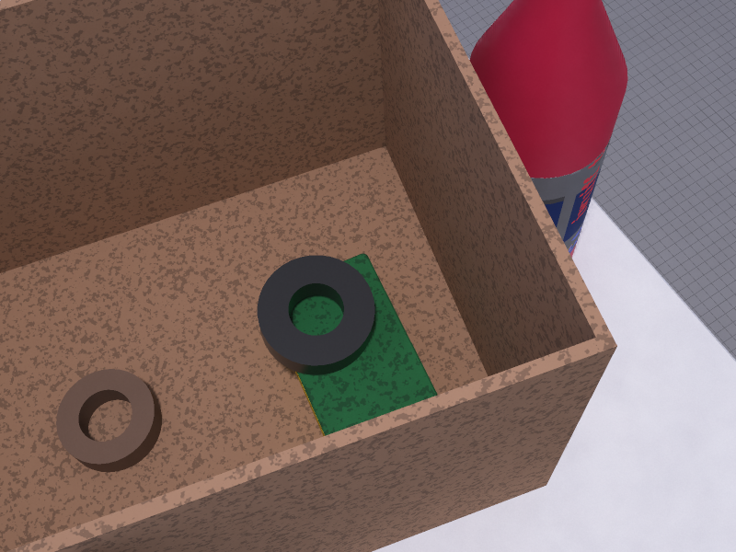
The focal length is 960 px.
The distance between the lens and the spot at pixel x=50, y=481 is 0.57 metres.
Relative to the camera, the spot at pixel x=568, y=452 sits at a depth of 0.57 metres.
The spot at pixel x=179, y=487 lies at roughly 0.57 metres from the camera.
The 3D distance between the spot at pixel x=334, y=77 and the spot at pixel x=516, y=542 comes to 0.29 metres.
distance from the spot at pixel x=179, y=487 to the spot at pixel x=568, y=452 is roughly 0.23 metres
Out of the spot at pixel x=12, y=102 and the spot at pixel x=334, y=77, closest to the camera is the spot at pixel x=12, y=102.
